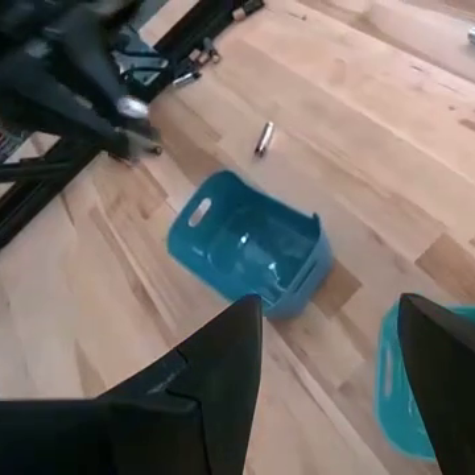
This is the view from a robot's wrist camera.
- Planning a pinch grasp: is the teal bin at 244,242 narrower than the 170 millimeters finger gap? Return a boolean.
- true
